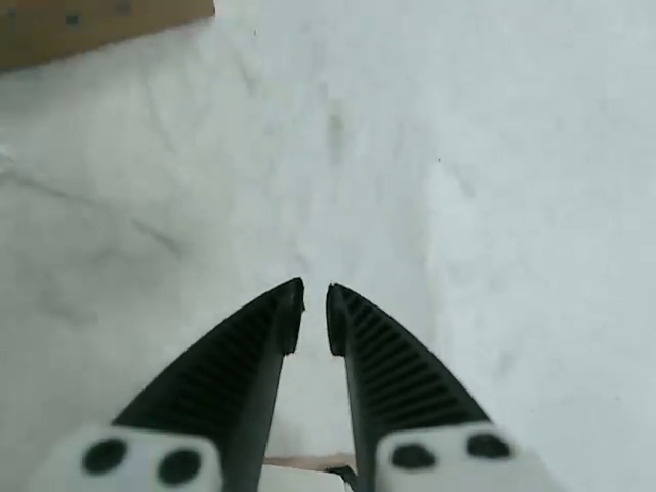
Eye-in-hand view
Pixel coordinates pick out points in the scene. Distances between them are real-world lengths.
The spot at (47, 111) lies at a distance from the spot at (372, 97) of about seventeen centimetres.
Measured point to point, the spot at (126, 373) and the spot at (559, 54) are twenty-seven centimetres apart.
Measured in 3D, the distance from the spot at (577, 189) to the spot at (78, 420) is twenty-seven centimetres.
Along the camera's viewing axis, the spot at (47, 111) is twenty-four centimetres out.
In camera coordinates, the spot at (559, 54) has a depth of twenty-four centimetres.
